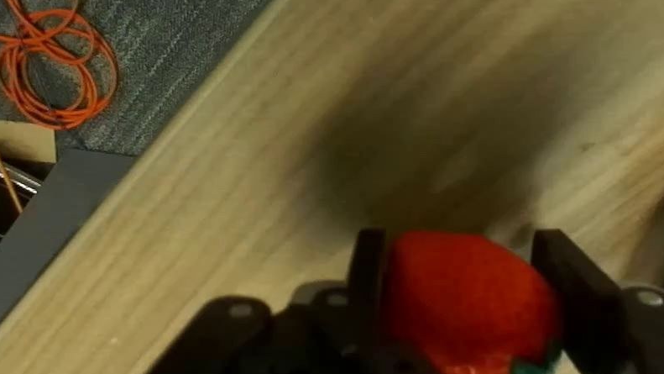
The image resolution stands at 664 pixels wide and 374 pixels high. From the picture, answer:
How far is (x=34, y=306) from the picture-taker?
0.184m

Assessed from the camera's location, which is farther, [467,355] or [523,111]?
[523,111]

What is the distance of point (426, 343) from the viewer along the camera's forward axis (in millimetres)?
136

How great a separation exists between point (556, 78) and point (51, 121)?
4.391 feet

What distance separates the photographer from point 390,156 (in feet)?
0.528

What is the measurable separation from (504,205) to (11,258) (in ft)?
3.442

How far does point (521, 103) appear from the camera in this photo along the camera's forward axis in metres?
0.154

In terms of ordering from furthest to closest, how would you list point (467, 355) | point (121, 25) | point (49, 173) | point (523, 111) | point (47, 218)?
point (49, 173)
point (121, 25)
point (47, 218)
point (523, 111)
point (467, 355)

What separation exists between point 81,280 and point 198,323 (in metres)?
0.078

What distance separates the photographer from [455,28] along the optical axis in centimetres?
14.4

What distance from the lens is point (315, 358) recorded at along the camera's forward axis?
0.118 m

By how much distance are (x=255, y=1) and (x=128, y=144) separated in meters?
0.431

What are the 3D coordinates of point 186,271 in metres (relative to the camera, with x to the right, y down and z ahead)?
(-0.042, 0.024, 0.179)

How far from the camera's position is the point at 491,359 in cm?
13.3

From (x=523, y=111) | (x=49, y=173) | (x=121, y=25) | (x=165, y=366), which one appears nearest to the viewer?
(x=165, y=366)

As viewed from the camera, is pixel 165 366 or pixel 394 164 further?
pixel 394 164

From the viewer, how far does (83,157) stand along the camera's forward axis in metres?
1.327

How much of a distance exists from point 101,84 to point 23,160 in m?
0.261

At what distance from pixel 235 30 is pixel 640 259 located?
111.2cm

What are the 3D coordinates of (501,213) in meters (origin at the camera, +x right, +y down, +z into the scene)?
(0.048, 0.007, 0.171)

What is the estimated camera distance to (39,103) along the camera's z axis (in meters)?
1.297

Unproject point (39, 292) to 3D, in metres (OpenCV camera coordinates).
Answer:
(-0.085, 0.030, 0.182)
